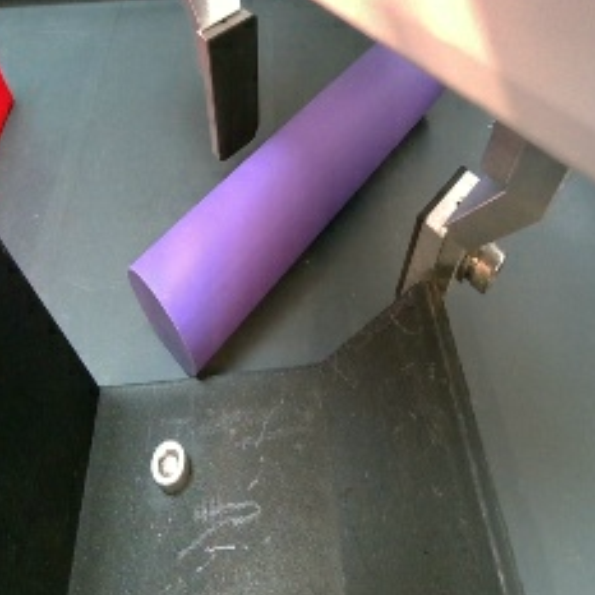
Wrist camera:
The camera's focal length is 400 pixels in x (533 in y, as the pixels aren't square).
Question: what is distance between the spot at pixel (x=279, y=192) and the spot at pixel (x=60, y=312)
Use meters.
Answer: Approximately 0.087m.

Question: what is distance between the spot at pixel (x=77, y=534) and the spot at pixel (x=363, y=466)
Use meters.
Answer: Approximately 0.077m.

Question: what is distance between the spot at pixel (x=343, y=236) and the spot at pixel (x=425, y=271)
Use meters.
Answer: Approximately 0.047m.

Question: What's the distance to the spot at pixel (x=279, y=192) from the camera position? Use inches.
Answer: I'd estimate 5.1in.

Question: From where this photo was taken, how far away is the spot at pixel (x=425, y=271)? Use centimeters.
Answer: The camera is 11.9cm from the spot at pixel (x=425, y=271).

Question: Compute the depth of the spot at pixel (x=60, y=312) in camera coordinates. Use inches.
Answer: Looks like 5.6in.

